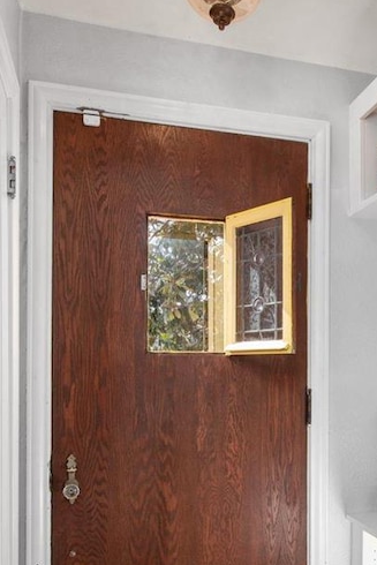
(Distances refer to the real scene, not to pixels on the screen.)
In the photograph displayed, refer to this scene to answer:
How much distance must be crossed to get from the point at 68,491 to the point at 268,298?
93 centimetres

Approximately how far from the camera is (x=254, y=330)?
198 centimetres

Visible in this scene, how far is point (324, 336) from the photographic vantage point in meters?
2.10

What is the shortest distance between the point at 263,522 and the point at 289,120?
4.84ft

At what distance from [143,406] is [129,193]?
73cm

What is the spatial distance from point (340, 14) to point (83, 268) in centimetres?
121

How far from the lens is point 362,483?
2.05 meters

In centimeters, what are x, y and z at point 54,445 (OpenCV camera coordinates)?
(-44, 54, 185)

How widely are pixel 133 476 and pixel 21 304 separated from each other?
2.20 ft

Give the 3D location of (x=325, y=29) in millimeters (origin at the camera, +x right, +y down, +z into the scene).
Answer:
(485, -866, 2129)

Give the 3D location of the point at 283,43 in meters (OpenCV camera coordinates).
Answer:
(0.35, -0.84, 2.19)

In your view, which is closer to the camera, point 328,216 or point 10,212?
point 10,212

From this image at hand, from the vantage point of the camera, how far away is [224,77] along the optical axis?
7.19ft

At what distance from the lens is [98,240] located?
199 cm

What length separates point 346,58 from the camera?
89.3 inches

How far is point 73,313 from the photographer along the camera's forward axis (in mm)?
1932

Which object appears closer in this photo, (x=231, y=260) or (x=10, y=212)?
(x=10, y=212)

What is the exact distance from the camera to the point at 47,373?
73.9 inches

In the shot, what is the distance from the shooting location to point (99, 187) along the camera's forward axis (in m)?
2.02

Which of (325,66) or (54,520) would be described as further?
(325,66)

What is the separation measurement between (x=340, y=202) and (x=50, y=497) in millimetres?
1495
